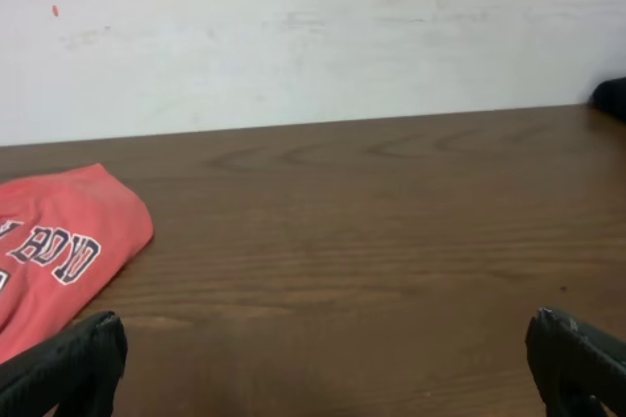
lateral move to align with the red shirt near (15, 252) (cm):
left 26
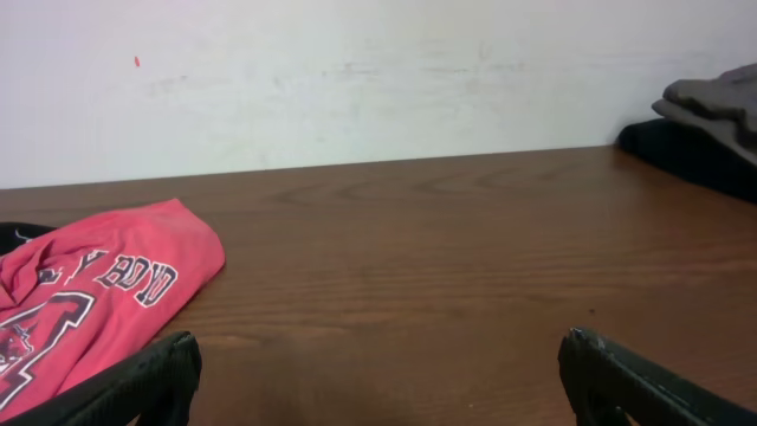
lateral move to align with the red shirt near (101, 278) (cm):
left 26
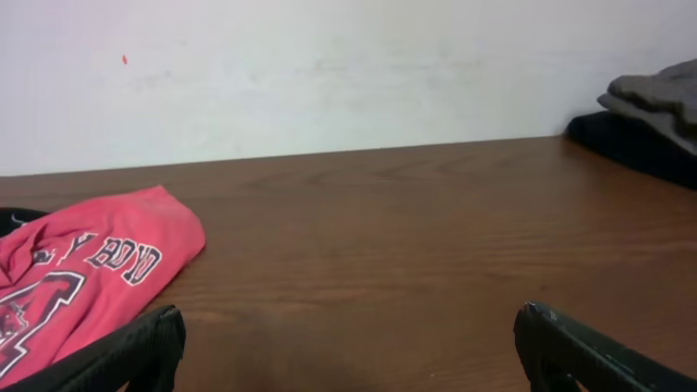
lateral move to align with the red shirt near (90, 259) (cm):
left 26
